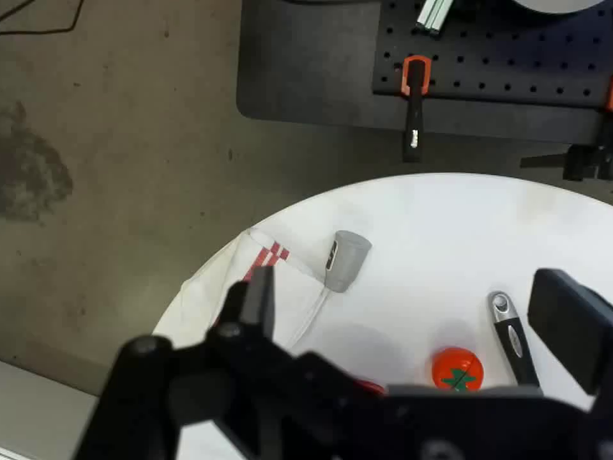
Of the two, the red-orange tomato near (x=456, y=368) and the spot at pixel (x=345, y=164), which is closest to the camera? The red-orange tomato near (x=456, y=368).
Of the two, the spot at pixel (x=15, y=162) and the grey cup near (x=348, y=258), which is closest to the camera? The grey cup near (x=348, y=258).
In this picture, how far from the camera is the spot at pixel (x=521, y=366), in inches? 21.9 inches.
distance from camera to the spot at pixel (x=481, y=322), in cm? 57.9 centimeters.
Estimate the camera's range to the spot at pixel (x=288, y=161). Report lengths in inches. 53.6 inches.
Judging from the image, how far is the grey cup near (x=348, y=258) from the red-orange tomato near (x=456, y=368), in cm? 18.4 centimeters.
